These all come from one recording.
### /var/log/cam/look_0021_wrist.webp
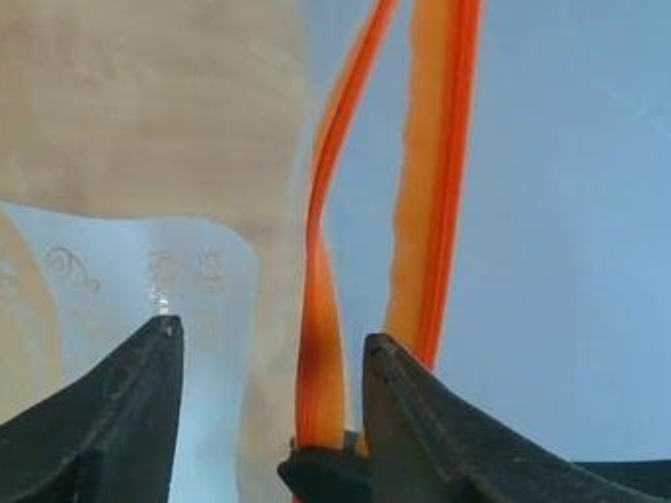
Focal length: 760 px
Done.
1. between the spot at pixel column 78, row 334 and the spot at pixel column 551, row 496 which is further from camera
spot at pixel column 78, row 334
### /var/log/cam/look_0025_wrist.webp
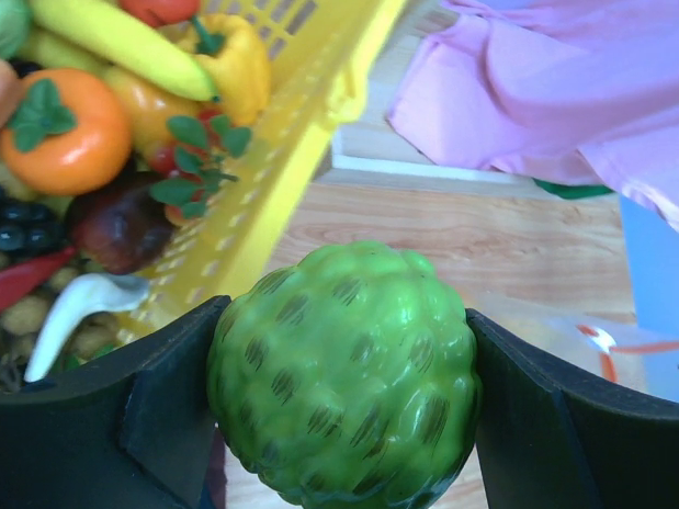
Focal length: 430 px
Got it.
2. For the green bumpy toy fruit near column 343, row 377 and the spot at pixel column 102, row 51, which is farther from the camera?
spot at pixel column 102, row 51
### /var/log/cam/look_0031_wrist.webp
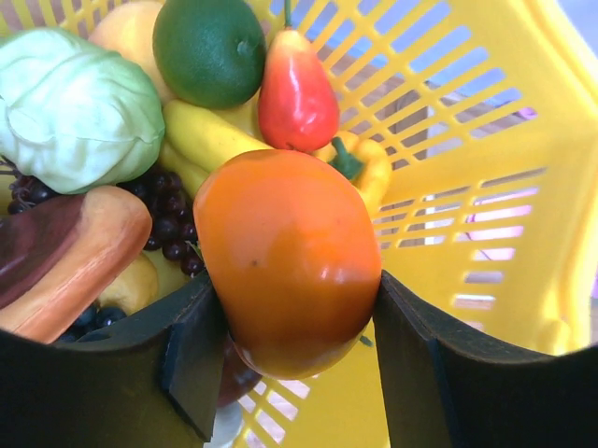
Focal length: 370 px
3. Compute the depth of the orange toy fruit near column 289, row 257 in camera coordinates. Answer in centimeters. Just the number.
10.1
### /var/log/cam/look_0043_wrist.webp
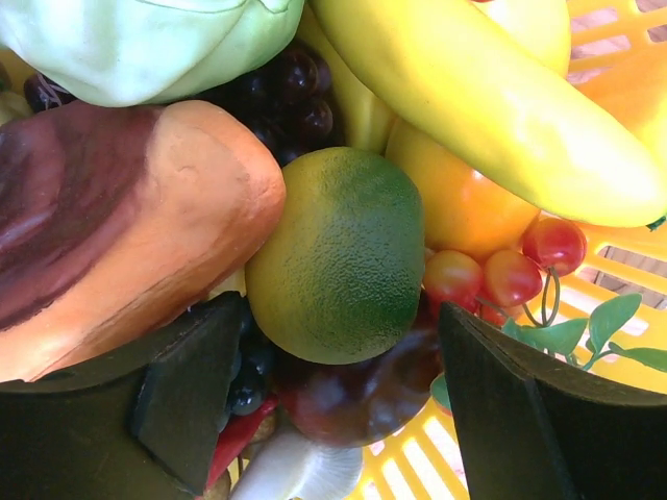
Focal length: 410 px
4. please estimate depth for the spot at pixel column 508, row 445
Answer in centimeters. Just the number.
8.5
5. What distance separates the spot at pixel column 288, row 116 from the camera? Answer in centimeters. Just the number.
15.5
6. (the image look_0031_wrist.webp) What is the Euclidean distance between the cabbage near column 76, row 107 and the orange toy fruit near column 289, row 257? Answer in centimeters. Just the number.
14.9
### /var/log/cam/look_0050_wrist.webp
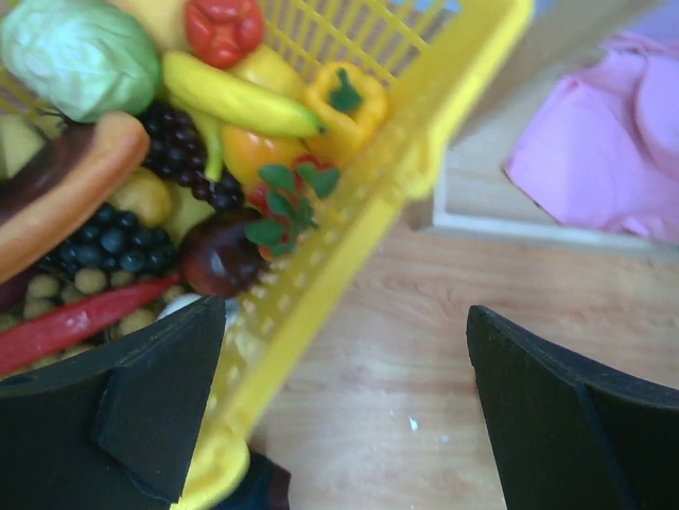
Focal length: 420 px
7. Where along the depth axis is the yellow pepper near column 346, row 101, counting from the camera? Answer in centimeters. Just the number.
34.0
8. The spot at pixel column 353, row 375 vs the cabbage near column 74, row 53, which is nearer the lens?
cabbage near column 74, row 53
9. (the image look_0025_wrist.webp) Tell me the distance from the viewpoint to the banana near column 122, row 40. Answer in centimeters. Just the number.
29.6
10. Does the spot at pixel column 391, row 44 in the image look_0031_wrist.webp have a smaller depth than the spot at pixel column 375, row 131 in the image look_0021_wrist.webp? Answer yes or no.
Yes.
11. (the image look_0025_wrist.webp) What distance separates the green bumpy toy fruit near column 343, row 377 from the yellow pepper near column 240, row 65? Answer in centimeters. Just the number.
31.1
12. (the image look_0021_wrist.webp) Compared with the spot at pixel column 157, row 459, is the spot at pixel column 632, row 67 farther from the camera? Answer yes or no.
Yes.
